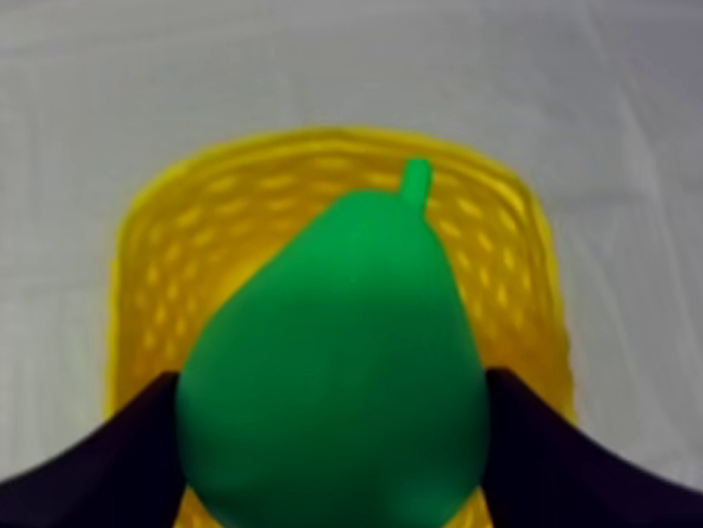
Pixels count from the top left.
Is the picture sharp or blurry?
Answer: Somewhat blurry
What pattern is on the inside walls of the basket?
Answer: Rows of small oval holes or dimples
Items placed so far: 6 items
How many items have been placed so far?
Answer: So far, 6 items have been placed.
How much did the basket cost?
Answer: Can't tell from the photo
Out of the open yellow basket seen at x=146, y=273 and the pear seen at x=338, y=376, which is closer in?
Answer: pear
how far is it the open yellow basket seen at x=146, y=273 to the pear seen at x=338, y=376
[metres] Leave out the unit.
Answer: 0.172
